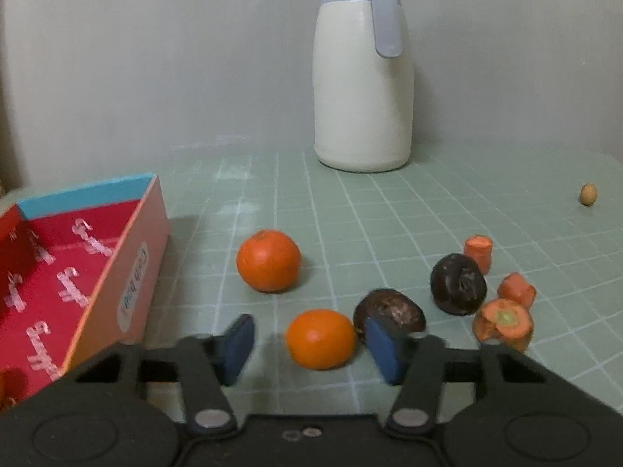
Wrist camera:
> If the camera's axes are x right, y down, z forward, what are the coordinates of the white jug relative to the camera, in cm?
(5.2, -20.1, 32.5)
